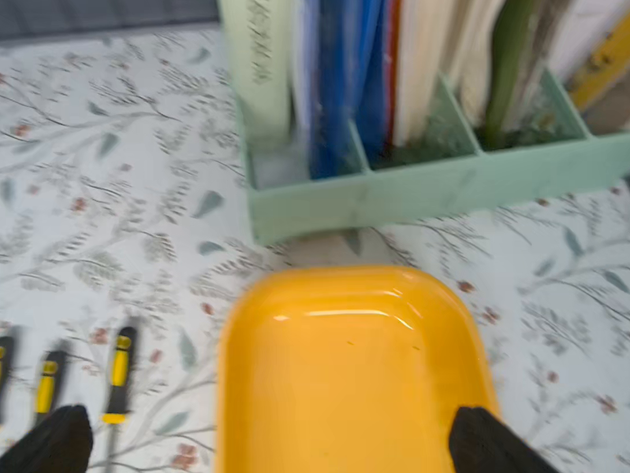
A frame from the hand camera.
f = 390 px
end effector tip to the mint-green book organiser seen at x=426, y=190 distance (m) = 0.242
the box seen at x=350, y=409 side relative to gripper (left/right) = right
the box seen at x=350, y=409 distance along gripper axis (m) = 0.130
